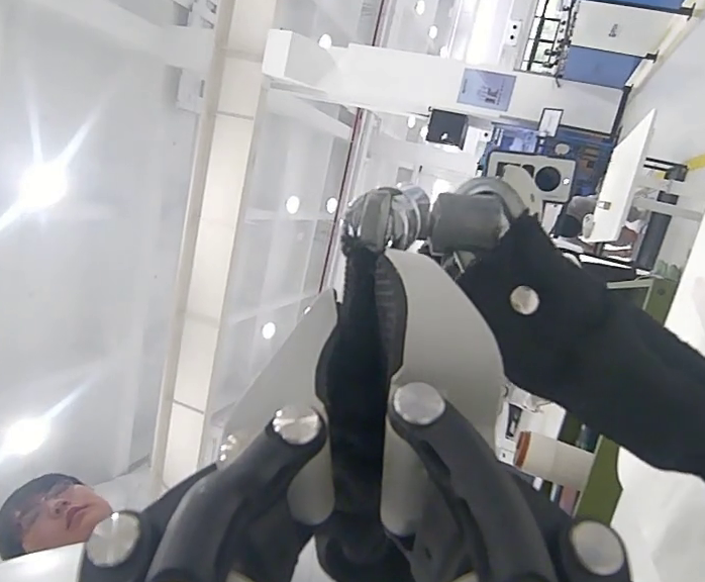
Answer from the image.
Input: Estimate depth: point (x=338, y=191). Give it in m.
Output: 5.85 m
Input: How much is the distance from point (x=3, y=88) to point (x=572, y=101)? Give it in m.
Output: 5.00 m
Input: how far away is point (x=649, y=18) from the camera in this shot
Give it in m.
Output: 4.02 m
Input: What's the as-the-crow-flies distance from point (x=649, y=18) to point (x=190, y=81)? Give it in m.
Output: 3.92 m
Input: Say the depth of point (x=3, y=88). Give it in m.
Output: 2.80 m
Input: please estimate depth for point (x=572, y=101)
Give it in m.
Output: 5.06 m
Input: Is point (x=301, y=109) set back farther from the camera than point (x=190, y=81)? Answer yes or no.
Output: yes
